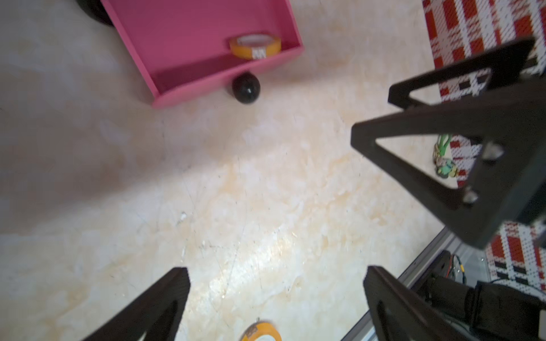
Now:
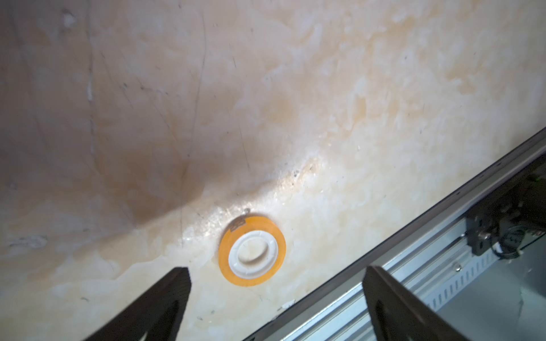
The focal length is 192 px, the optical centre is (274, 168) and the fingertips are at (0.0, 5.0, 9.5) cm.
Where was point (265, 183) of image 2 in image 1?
[270, 298]
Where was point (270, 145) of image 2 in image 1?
[274, 271]
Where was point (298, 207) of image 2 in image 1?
[289, 313]
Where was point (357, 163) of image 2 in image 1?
[325, 276]
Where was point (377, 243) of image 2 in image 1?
[343, 336]
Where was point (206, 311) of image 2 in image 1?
out of view
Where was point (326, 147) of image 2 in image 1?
[306, 269]
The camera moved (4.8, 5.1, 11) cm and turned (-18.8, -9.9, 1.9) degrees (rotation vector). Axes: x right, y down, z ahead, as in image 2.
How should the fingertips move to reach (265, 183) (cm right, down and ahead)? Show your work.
Match in image 1: (270, 298)
Lens distortion: small
With the camera's turn undone = (270, 298) rotated by (18.8, 9.9, -1.9) degrees = (305, 221)
Shift in x = 305 − 265 = 40 px
Pixels from centre = 305 − 274 = 31 px
Depth = (focal length × move right − pixels from centre × move ahead) / shift = (192 × 4.8 − 31 × 11) / 40 = (921.6 − 341) / 40 = 580.6 / 40 = 14.5 cm
Right of the camera = (x − centre x) × depth / focal length = (265 − 274) × 14.5 / 192 = -0.7 cm
Down from the camera = (y − centre y) × depth / focal length = (183 − 168) × 14.5 / 192 = 1.1 cm
From the fingertips = (right, down, depth) − fingertips = (-0.7, 1.1, 14.5) − (0.0, 5.0, 9.5) = (-0.7, -3.9, 5.0) cm
Would the fingertips close on that exact spot? no
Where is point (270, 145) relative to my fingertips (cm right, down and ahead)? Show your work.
Match in image 1: (274, 271)
Lens distortion: small, but non-square pixels can throw off triangulation
Estimated depth ≈ 14.1 cm
Right of the camera ≈ -0.3 cm
Down from the camera ≈ -1.5 cm
From the fingertips = (right, down, depth) − fingertips = (-0.3, -1.5, 14.1) − (0.0, 5.0, 9.5) = (-0.3, -6.5, 4.6) cm
Would the fingertips close on that exact spot? no
